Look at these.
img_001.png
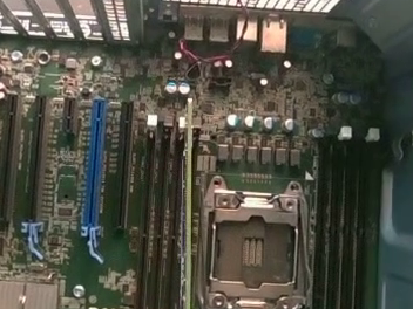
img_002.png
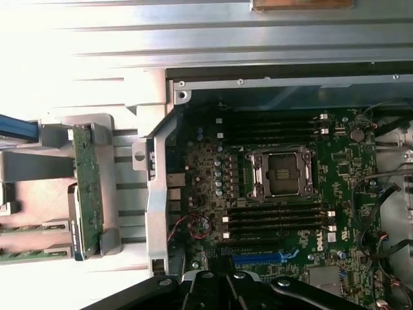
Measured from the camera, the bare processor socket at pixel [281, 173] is 362 millimetres away.
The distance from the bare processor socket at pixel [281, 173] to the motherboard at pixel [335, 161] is 82 millimetres.
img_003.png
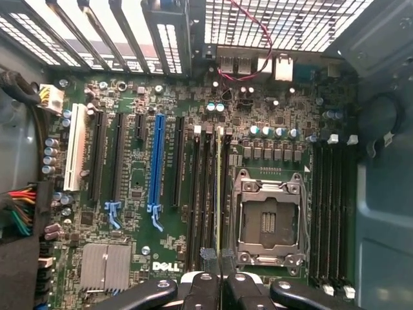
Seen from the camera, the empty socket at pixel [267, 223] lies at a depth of 256 millimetres.
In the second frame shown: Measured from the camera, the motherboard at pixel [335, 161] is 368 millimetres away.
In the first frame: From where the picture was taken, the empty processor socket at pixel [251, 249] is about 331 millimetres away.
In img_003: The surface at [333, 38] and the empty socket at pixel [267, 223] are 178 millimetres apart.
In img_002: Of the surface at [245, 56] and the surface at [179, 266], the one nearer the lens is the surface at [179, 266].
